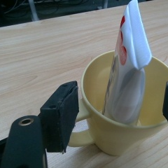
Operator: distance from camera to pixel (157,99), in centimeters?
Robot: 15.4
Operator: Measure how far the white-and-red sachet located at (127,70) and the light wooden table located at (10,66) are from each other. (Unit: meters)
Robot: 0.262
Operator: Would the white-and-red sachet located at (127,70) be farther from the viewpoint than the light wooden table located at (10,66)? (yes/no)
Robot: No
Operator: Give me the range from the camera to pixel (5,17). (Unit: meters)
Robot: 1.622
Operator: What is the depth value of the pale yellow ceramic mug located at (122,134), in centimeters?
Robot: 11.3
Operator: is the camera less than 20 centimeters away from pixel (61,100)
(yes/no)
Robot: Yes
